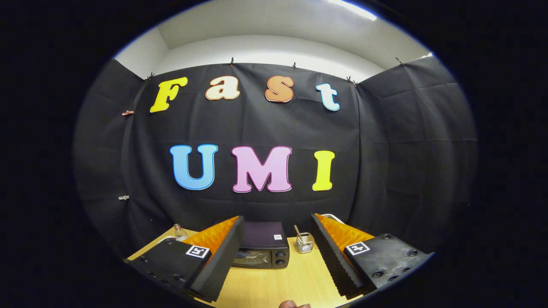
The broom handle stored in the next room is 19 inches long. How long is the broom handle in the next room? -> 19 inches
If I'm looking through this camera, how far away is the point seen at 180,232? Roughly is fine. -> 0.41 m
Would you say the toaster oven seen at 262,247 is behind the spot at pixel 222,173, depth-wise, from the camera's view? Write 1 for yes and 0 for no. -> 0
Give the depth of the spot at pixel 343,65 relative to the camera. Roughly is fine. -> 1.15 m
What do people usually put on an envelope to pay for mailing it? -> A postage stamp
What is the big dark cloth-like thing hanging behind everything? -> A black curtain
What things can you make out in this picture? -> Colourful letters, black curtain, wooden table, gripper jaws, a dark boxy appliance, a small container
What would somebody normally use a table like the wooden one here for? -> Working or putting things on
